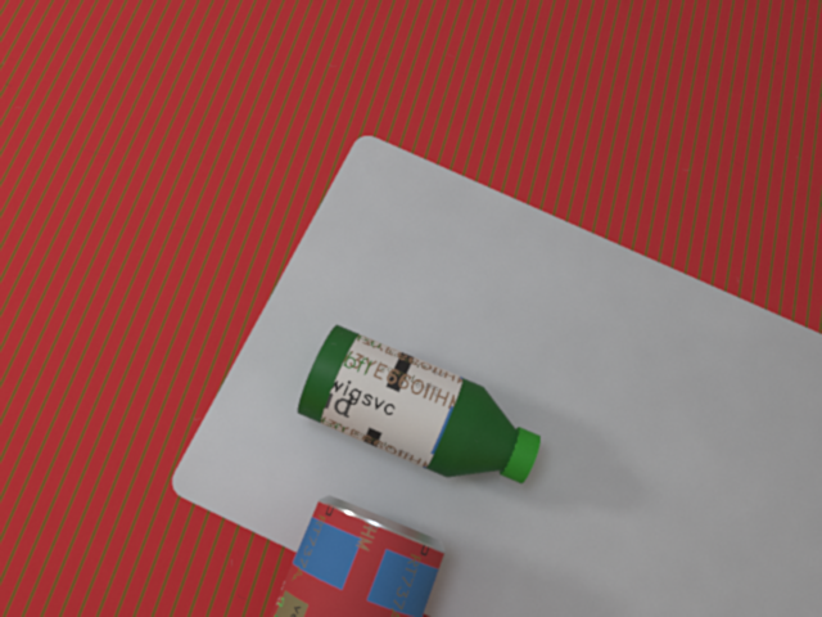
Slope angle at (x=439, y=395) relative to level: 18°
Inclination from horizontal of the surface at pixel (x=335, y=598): 15°
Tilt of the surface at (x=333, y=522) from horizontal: 42°
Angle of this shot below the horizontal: 73°
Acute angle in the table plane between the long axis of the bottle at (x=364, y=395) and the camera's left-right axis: 23°
